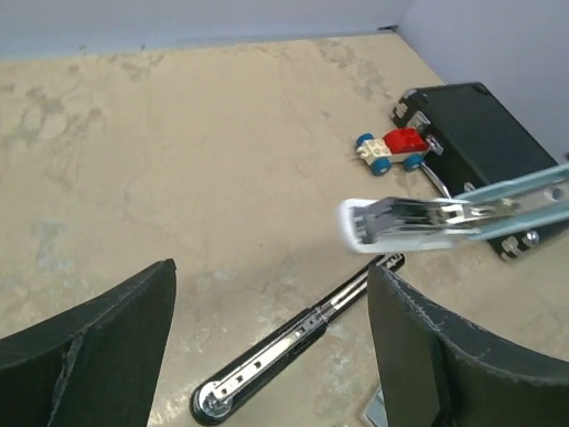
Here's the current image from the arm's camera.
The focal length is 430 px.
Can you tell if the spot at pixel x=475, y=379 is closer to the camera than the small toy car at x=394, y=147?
yes
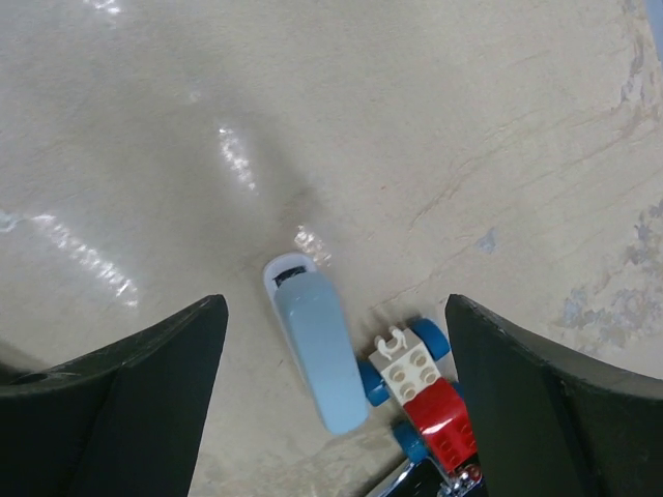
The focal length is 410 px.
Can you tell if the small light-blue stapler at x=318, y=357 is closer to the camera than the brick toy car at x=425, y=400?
yes
